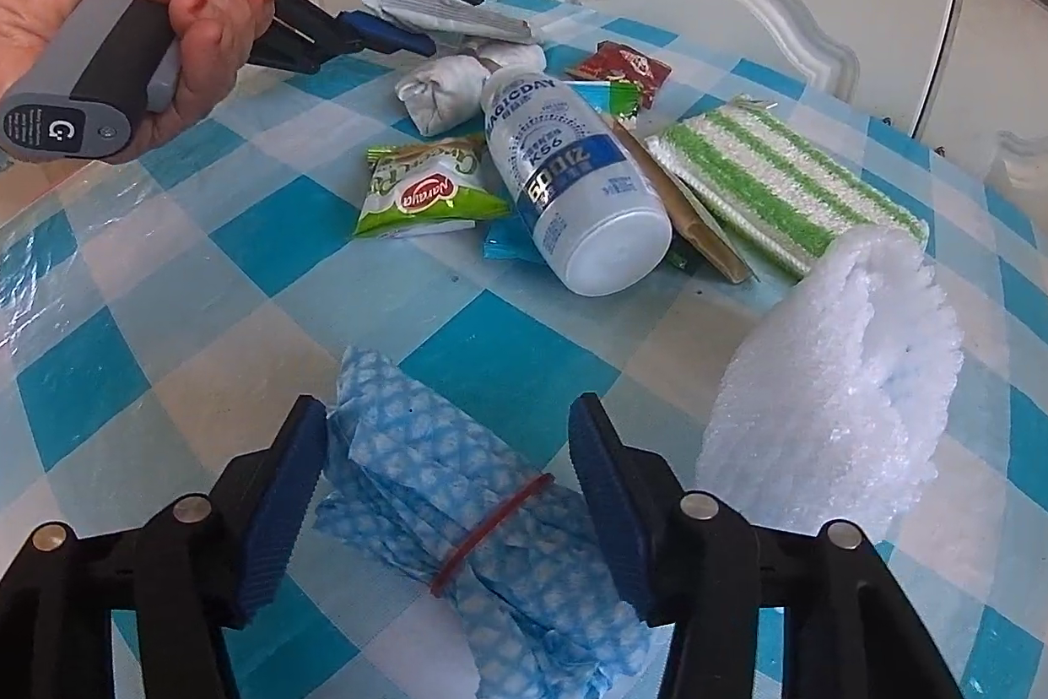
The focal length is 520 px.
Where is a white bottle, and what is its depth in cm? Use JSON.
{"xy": [583, 198], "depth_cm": 14.0}
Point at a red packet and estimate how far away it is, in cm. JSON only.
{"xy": [616, 61], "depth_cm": 28.4}
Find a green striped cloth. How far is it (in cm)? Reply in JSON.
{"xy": [756, 175], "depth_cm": 18.9}
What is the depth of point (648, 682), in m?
0.09
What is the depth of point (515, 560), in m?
0.10
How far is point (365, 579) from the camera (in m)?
0.12
